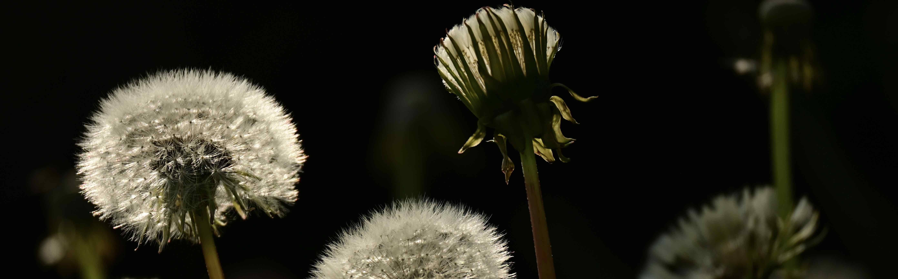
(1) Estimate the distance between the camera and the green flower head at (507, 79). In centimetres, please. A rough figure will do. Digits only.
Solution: 19
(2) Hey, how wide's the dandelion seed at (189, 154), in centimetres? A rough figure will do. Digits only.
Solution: 5
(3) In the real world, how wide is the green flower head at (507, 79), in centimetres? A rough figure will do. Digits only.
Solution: 2
